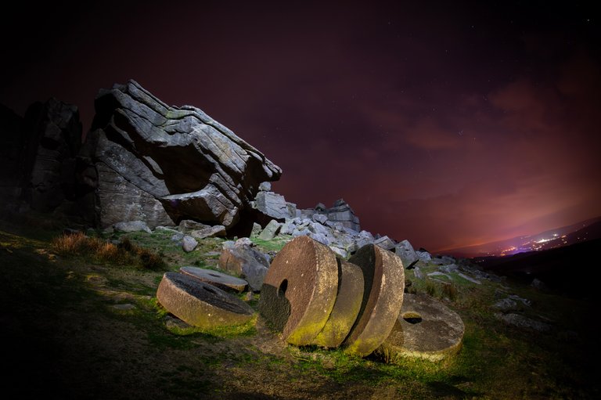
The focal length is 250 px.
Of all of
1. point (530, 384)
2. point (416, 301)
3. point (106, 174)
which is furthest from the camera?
point (106, 174)

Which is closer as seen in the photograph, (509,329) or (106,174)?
(509,329)

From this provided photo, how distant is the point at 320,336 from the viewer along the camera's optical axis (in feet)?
13.9

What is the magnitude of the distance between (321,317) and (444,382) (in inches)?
80.1

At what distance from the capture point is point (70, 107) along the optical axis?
16.3 m

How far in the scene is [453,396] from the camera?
3297mm

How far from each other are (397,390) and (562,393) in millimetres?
2568

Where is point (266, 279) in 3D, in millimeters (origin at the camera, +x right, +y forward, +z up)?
(-776, 5766, -1819)

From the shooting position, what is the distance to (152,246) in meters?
10.6

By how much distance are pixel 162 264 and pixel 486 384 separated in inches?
335

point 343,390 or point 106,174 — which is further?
point 106,174

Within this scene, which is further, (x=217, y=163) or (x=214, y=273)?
(x=217, y=163)

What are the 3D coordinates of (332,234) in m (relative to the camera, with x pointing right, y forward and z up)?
(3.03, 24.17, -3.29)

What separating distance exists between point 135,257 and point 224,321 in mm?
4873

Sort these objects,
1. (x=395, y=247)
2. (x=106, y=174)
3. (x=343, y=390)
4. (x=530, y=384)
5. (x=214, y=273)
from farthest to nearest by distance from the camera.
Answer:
(x=395, y=247) → (x=106, y=174) → (x=214, y=273) → (x=530, y=384) → (x=343, y=390)

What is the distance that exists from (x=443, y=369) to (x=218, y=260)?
7.71 m

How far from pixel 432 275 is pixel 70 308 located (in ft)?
49.6

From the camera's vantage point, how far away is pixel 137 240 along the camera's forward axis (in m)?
11.2

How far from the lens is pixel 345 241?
2320 cm

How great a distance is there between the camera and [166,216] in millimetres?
15023

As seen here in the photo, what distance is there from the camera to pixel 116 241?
1004 cm

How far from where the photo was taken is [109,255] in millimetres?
7160

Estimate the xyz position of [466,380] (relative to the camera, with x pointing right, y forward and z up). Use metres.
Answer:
(2.56, 3.90, -2.77)
